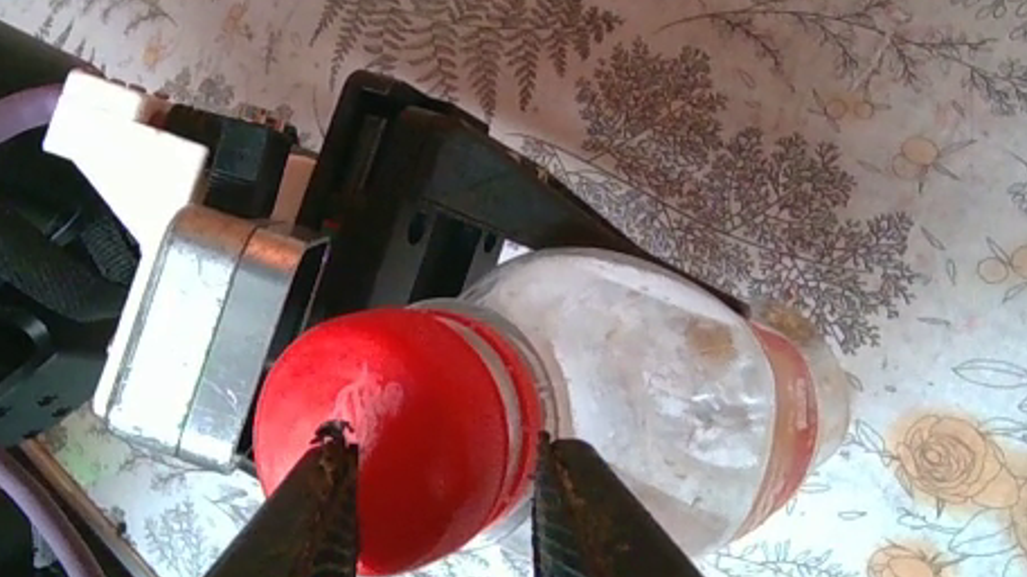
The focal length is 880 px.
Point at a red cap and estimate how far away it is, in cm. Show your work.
Location: (431, 391)
Opposite edges: (296, 341), (502, 513)
Apparent size = sqrt((502 - 296)^2 + (513 - 341)^2) = 268 px
Physical size ≈ 3.4 cm
Depth = focal length * physical size / apparent size = 880 * 3.4 / 268 = 11.2 cm
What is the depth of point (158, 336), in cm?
15.2
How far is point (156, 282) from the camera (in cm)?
15.1
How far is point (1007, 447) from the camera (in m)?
0.269
